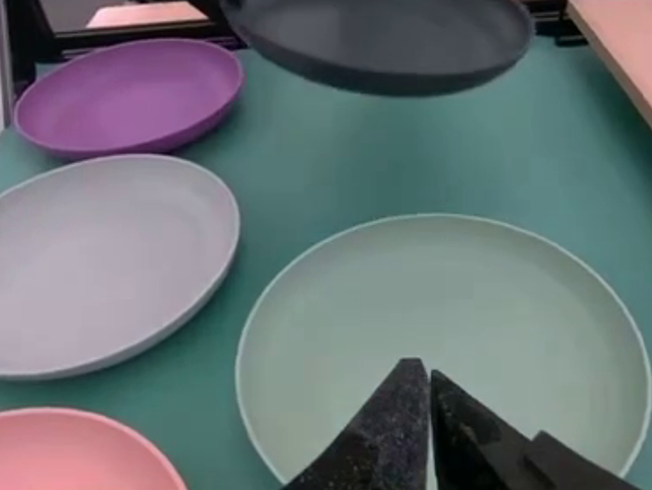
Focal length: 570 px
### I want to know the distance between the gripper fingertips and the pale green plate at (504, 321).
Approx. 21.4 cm.

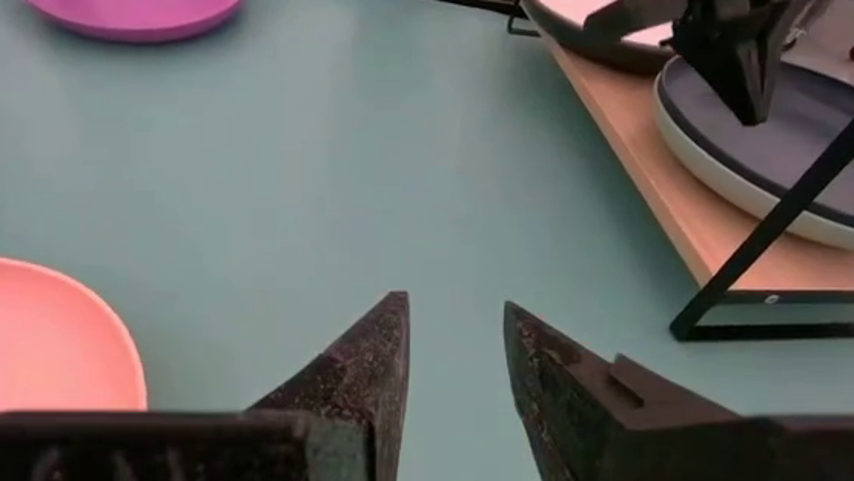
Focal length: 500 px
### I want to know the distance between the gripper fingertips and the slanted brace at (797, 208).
Approx. 20.3 cm.

